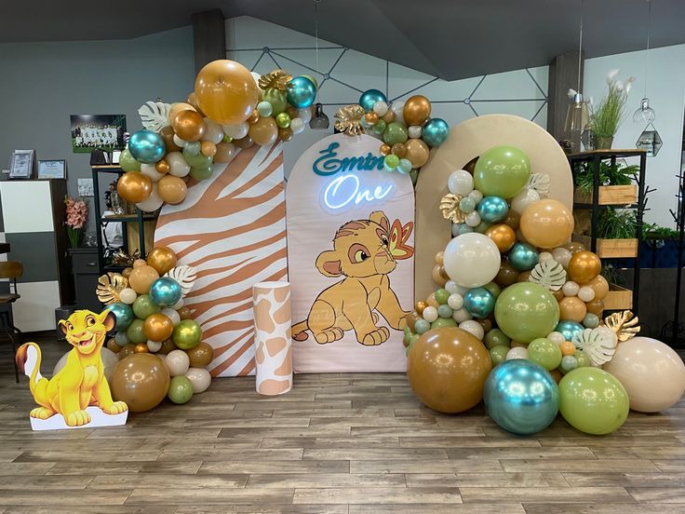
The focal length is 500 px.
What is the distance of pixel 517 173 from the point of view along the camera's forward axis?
11.2 feet

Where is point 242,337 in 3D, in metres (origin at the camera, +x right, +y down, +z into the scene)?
(-0.81, 0.65, 4.04)

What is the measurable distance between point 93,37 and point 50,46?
530 millimetres

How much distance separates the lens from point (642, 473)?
8.52 ft

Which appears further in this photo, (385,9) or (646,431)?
(385,9)

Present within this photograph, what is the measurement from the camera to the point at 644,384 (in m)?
3.19

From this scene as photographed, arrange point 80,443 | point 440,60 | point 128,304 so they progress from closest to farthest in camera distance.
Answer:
point 80,443, point 128,304, point 440,60

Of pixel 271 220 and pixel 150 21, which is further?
pixel 150 21

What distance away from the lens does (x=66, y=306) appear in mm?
5426

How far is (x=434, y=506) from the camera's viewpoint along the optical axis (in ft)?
7.70

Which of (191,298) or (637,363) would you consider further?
(191,298)

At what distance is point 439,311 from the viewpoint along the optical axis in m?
3.68

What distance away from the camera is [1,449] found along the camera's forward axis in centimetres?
296

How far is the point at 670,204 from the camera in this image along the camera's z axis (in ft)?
20.0

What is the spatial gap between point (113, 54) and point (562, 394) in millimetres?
6013

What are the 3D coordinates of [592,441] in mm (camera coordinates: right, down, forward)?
(1467, 1084, 2941)

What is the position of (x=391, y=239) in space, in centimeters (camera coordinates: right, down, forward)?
(39, -14, 402)

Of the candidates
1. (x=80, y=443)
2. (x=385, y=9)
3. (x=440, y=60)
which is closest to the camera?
(x=80, y=443)

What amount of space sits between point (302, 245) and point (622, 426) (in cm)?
254

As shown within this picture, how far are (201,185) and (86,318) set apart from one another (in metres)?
1.30

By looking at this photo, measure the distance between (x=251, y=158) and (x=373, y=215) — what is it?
1063 millimetres

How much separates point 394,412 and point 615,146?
497cm

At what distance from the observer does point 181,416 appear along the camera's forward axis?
335 centimetres
